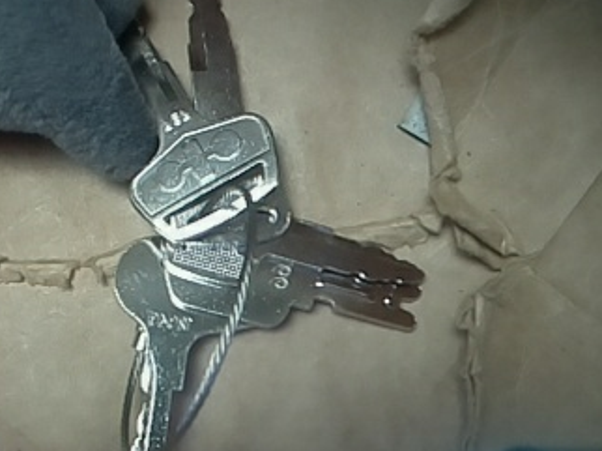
Judging from the image, how far is the spot at <182, 143> from the spot at <524, 259>? Answer in inches. Roughly is fine.
3
Distance of the spot at <182, 143> from the lens? Answer in inches. Roughly is fine.
5
What's the distance between the silver keys located at <212, 277> and the spot at <221, 148>? Answer in inches. Roughly is fine.
1
From the camera, how far is the spot at <344, 25>? Answer in inches. Roughly is fine.
5
